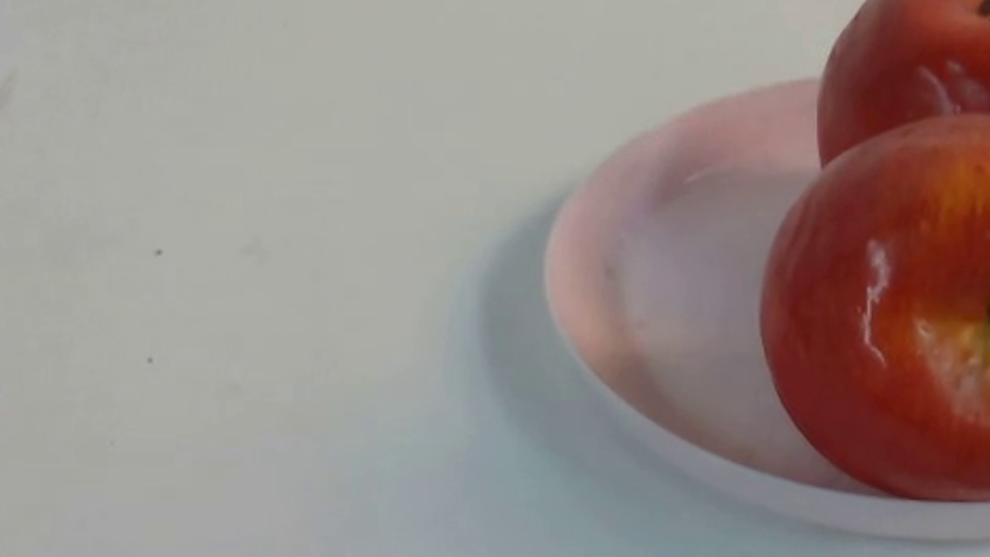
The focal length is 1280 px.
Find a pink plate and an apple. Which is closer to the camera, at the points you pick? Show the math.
Pink plate: pixel (657, 247), depth ≈ 36.6 cm
Apple: pixel (972, 300), depth ≈ 24.5 cm
Compare the depths: 24.5 < 36.6
Closer: apple
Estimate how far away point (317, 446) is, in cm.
31.6
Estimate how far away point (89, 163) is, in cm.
42.5
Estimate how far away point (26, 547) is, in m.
0.296
